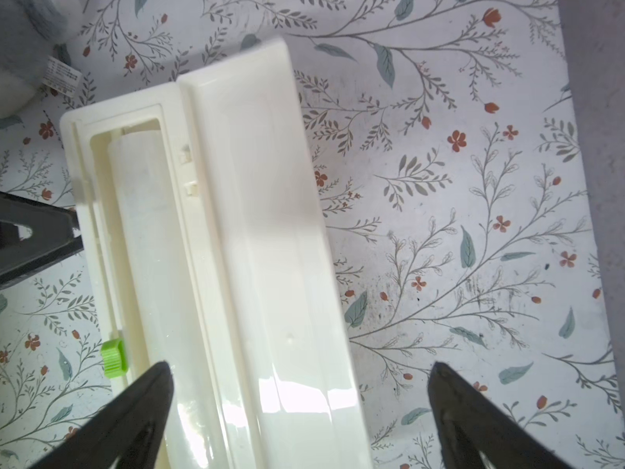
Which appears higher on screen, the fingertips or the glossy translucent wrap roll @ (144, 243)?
The glossy translucent wrap roll @ (144, 243)

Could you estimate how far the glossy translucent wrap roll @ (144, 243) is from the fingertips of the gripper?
Around 153 millimetres

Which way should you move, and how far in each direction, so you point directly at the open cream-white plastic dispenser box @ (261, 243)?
Left by 27 millimetres; up by 3 millimetres

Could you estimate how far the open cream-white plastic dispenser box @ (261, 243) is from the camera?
Around 174 millimetres

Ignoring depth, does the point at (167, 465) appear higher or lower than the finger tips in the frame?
Lower

